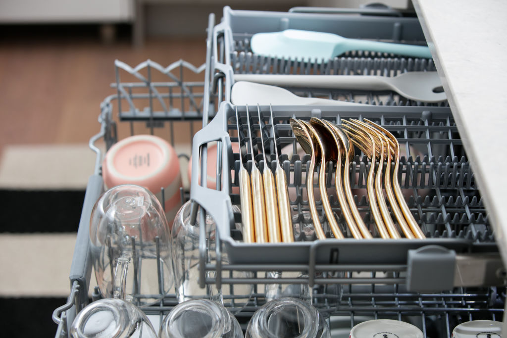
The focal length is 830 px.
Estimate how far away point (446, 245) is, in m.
0.796
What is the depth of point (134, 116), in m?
1.318
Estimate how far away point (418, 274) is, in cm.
78.3
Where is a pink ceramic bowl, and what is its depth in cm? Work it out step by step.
Pixel: (145, 168)
Opposite edges: (111, 147), (178, 190)
Apparent span = √((178 − 111)² + (190 − 147)²) = 80 px
Actual span ≈ 11.9 cm
Distance from the camera = focal length × actual span ÷ apparent span = 830 × 11.9 ÷ 80 = 123.5 cm
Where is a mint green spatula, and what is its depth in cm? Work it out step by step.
Pixel: (324, 46)
Opposite edges: (250, 43), (429, 52)
Apparent span = √((429 − 250)² + (52 − 43)²) = 179 px
Actual span ≈ 26.6 cm
Distance from the camera = focal length × actual span ÷ apparent span = 830 × 26.6 ÷ 179 = 123.3 cm
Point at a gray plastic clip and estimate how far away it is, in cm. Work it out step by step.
Pixel: (430, 269)
Opposite edges: (406, 279), (455, 258)
Apparent span = √((455 − 406)² + (279 − 258)²) = 53 px
Actual span ≈ 5.0 cm
Distance from the camera = focal length × actual span ÷ apparent span = 830 × 5.0 ÷ 53 = 78.3 cm
